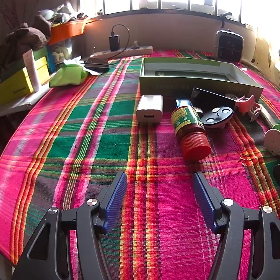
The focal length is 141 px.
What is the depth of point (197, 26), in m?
0.50
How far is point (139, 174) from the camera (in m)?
0.13
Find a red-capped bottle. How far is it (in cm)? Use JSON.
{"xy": [189, 132], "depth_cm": 13.1}
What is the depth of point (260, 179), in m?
0.12
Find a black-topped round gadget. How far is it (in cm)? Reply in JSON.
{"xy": [217, 116], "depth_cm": 16.6}
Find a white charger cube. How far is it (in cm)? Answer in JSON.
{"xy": [149, 108], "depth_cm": 16.8}
